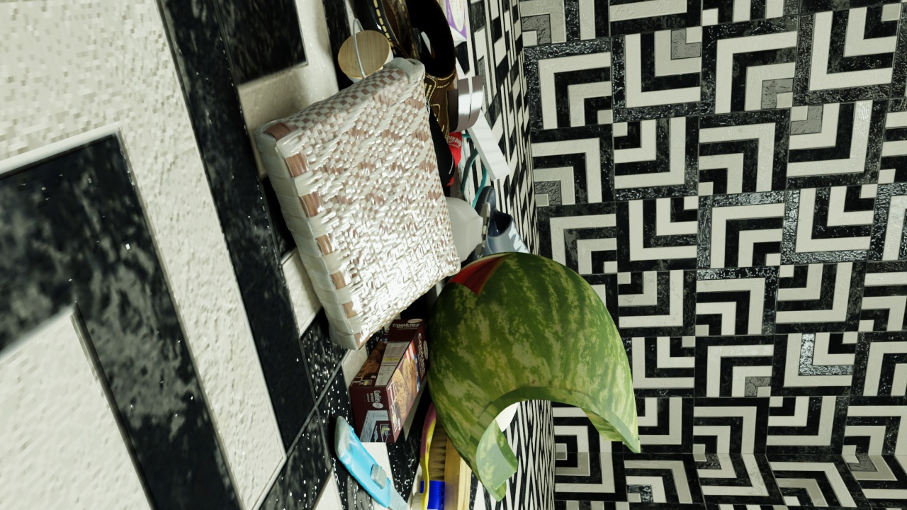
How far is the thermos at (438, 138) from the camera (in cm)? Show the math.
Edge pixels: (344, 42), (453, 169)
Actual size across the line of sight ≈ 15.3 cm
Apparent size = √((453 − 344)² + (169 − 42)²) = 167 px
Focal length ≈ 650 px
Depth = focal length × actual size ÷ apparent size = 650 × 15.3 ÷ 167 = 59.6 cm
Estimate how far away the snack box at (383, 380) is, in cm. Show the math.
Edge pixels: (414, 318), (363, 442)
Actual size across the line of sight ≈ 12.2 cm
Apparent size = √((414 − 363)² + (442 − 318)²) = 134 px
Depth = focal length × actual size ÷ apparent size = 650 × 12.2 ÷ 134 = 59.2 cm
